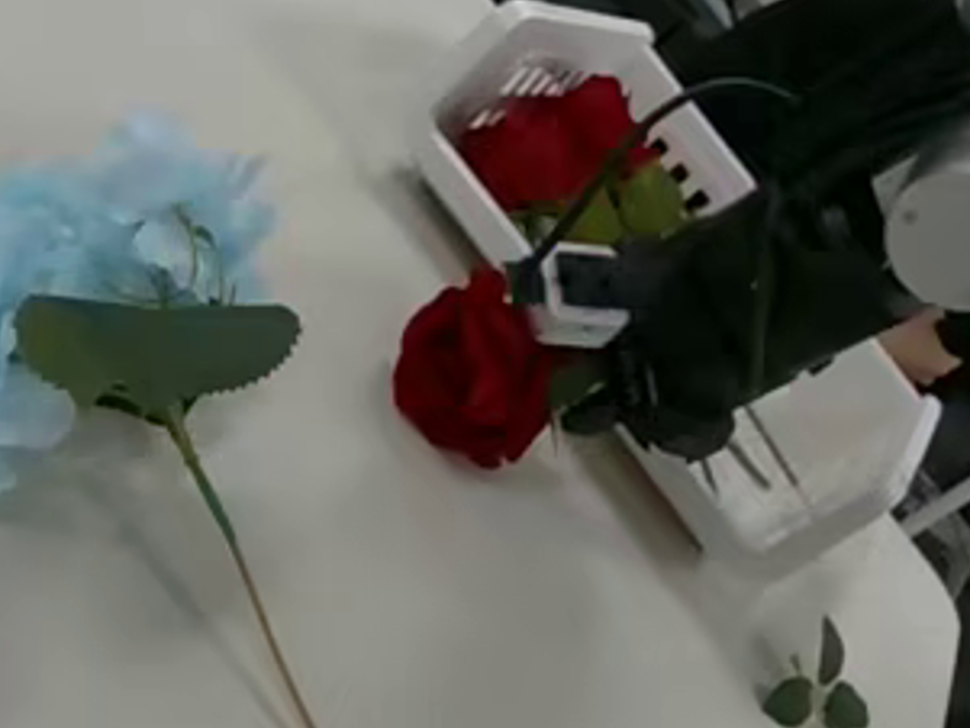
the red bloom at x=475, y=375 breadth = 2.9 inches.
the red bloom at x=475, y=375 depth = 23.8 inches.
